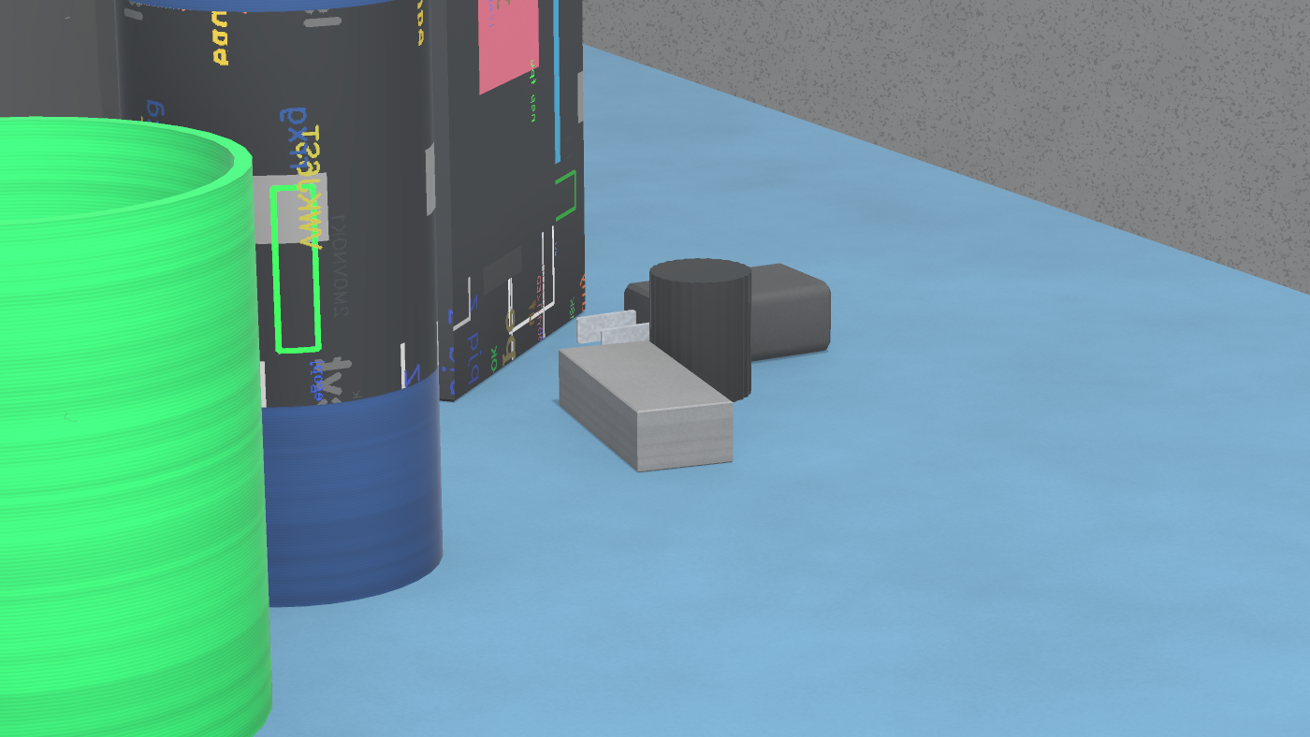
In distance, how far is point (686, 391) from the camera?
71.8 centimetres

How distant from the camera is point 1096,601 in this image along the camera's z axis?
62.7 centimetres

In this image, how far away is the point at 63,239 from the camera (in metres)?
0.51

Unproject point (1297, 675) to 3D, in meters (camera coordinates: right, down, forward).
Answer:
(0.116, 0.055, 0.589)

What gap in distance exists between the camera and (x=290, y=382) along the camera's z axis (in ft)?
2.01

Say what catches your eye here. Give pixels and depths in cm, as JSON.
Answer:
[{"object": "block", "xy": [646, 406], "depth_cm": 70.7}]

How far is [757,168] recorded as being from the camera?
1.01m

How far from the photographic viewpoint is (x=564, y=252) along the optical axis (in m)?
0.82

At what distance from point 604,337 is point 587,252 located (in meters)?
0.13

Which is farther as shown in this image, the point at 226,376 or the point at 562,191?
the point at 562,191

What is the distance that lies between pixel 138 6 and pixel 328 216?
52 millimetres

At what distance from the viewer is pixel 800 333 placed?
2.607 feet

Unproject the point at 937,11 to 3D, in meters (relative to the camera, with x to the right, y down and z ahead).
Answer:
(0.283, -0.359, 3.280)

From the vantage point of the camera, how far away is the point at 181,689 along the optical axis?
1.779 feet

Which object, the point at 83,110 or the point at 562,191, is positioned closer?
the point at 83,110

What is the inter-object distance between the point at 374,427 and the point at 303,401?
1.6 centimetres

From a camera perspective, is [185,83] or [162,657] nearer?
[162,657]

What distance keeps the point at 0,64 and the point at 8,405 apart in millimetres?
158
